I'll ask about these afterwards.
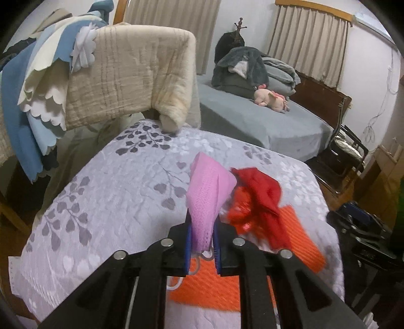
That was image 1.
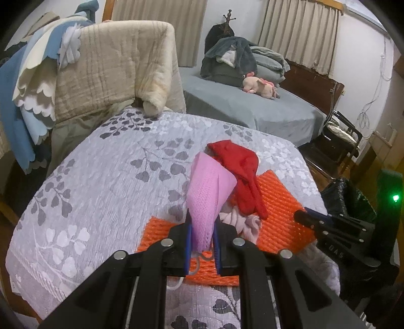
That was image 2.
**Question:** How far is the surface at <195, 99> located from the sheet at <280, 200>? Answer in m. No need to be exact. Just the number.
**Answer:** 0.81

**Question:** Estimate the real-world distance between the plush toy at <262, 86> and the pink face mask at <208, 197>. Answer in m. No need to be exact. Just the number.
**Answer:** 1.27

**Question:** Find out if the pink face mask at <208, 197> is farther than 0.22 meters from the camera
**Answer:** No.

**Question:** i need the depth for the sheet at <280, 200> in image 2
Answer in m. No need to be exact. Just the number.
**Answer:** 0.21

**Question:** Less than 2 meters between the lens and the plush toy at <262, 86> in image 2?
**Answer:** Yes.

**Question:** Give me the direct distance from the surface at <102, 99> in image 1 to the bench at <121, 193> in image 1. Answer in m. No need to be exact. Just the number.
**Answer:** 0.27

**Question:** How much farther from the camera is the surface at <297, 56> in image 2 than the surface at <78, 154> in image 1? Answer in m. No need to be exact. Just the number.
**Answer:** 0.59

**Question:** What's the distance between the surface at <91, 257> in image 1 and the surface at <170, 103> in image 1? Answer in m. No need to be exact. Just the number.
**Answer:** 0.37

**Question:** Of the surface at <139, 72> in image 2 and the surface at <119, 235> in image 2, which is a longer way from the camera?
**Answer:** surface at <139, 72> in image 2

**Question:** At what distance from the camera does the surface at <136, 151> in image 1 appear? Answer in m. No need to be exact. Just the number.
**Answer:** 0.32

